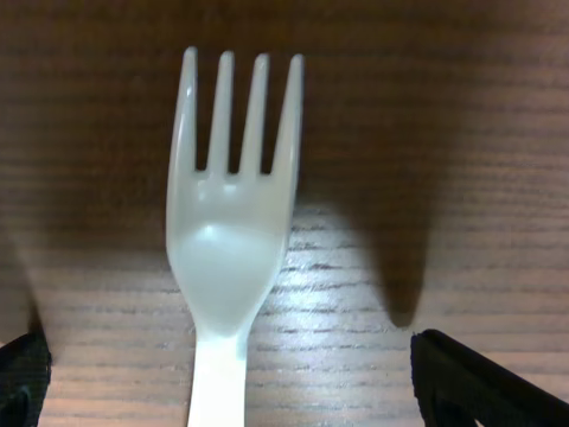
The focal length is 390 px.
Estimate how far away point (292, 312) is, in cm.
9.8
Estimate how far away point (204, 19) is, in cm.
6.6
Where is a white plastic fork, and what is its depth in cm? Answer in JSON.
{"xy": [229, 209], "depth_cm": 8.1}
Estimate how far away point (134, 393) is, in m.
0.109
